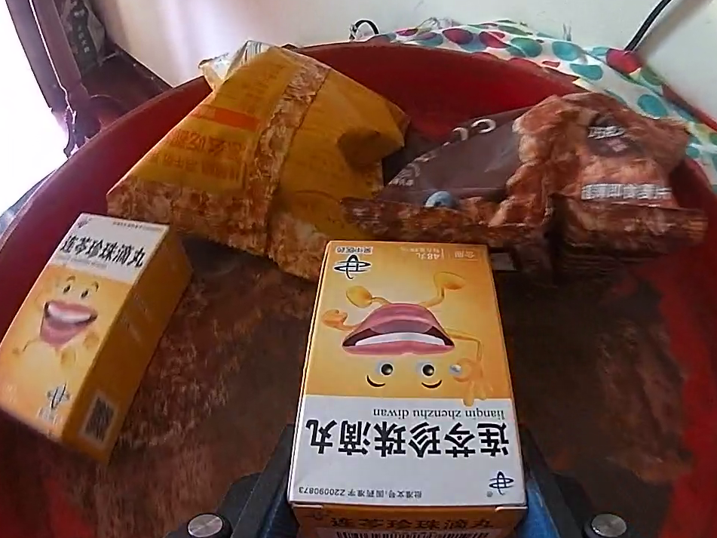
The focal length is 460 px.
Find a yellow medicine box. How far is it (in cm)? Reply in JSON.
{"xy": [406, 380], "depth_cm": 10.9}
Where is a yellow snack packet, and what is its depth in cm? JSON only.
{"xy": [256, 161], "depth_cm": 14.9}
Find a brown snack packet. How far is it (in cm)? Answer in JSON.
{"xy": [588, 182], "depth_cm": 12.4}
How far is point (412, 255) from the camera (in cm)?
13.7
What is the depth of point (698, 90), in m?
0.264
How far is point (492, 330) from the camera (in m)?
0.120
